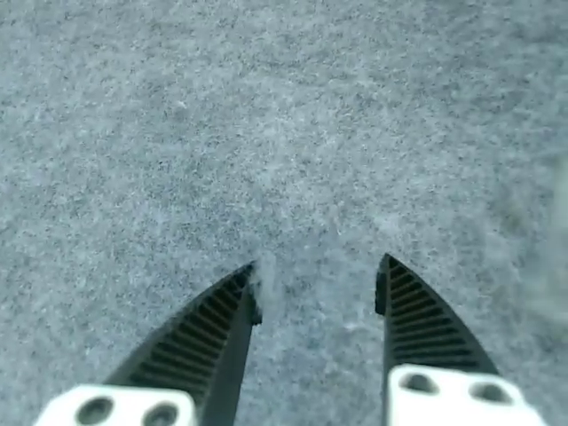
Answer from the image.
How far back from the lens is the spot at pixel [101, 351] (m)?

Roughly 0.171 metres.

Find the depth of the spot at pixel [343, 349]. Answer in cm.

Around 14.8 centimetres.

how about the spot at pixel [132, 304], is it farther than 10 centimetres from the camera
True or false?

True

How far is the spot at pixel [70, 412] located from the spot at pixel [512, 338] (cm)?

Just about 13.4 centimetres.

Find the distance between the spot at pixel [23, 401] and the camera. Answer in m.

I'd estimate 0.172 metres.

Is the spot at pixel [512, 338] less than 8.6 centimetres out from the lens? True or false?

False

